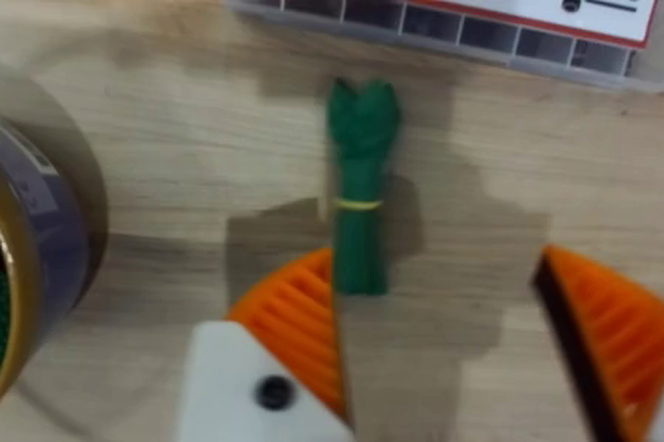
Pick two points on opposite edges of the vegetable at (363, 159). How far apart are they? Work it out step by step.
True size: about 8.9 cm
Endpoints: (363, 86), (363, 294)
Size in the image = 294 - 86 = 208 px
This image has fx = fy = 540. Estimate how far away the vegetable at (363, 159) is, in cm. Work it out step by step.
Distance = focal length * true size / size in the image = 540 * 8.9 / 208 = 23.1 cm
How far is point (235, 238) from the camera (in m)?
0.245
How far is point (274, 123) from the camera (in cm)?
23.7
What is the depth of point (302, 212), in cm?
24.5
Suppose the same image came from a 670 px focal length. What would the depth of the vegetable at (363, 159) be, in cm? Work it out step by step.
Distance = focal length * true size / size in the image = 670 * 8.9 / 208 = 28.7 cm
